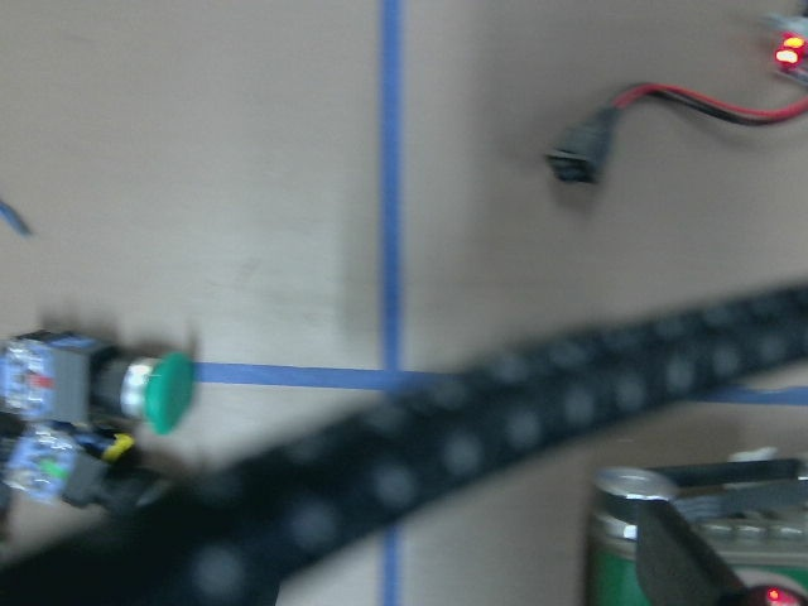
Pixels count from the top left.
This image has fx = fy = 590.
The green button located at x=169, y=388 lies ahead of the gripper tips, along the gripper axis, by 10 centimeters.
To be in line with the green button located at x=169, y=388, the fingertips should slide 12 centimeters to the left.
